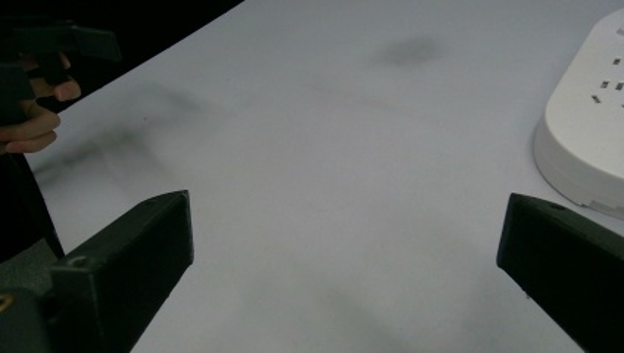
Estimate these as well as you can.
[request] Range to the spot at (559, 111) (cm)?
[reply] The spot at (559, 111) sits about 17.3 cm away.
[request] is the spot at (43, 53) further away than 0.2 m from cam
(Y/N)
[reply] Y
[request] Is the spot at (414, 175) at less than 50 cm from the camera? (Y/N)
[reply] Y
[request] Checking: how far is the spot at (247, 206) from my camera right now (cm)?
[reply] Estimated at 23.7 cm.
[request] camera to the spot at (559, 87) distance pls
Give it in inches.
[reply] I'd say 7.3 in.
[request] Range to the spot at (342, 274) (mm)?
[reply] Depth: 180 mm.
